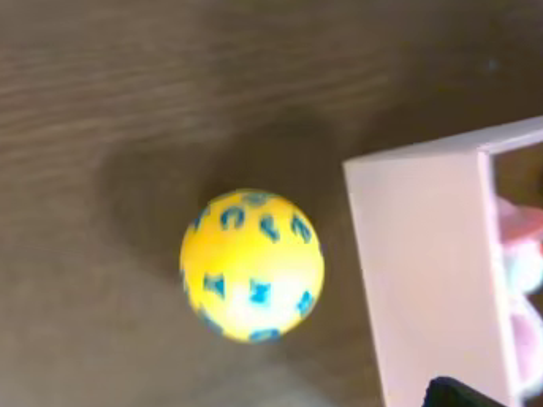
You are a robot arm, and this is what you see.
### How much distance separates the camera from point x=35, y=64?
0.237 meters

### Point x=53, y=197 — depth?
0.242 meters

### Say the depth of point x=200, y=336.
0.268 meters

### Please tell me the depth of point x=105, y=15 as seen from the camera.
0.247 meters

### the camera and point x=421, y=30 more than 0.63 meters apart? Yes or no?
No

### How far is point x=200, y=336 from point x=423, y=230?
0.123 meters

